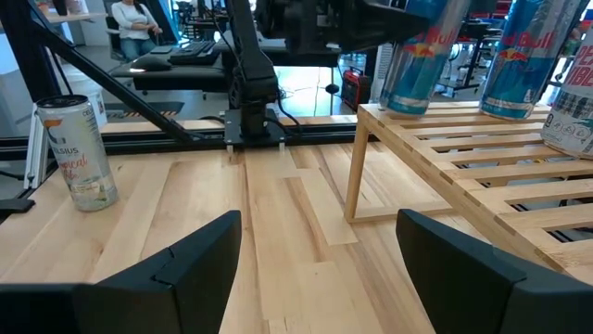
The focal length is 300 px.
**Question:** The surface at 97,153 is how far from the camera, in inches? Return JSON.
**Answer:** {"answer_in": 16.0}

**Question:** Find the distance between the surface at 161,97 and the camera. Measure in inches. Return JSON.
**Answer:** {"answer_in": 39.9}

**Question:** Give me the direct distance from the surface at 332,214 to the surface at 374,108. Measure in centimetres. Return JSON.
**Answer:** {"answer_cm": 17.3}

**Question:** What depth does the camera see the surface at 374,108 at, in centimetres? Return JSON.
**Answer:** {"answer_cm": 35.2}

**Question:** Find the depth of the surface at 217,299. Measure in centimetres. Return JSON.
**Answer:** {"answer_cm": 8.2}

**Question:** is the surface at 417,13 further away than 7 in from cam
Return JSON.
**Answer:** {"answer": true}

